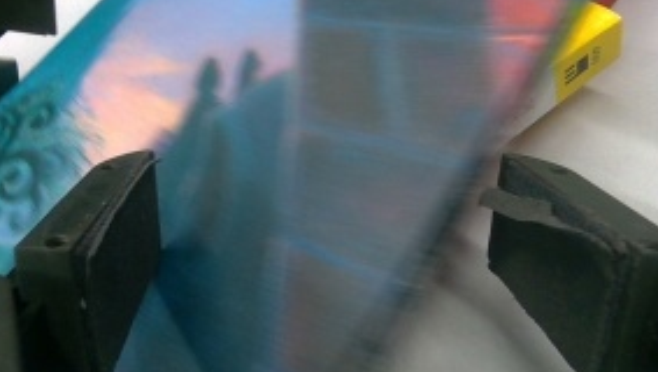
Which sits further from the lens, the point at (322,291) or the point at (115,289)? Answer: Farther: the point at (322,291)
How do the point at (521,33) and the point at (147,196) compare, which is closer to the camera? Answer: The point at (147,196).
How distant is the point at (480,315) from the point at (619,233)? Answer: Around 5.4 cm.
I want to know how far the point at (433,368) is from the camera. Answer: It's 11.4 cm away.
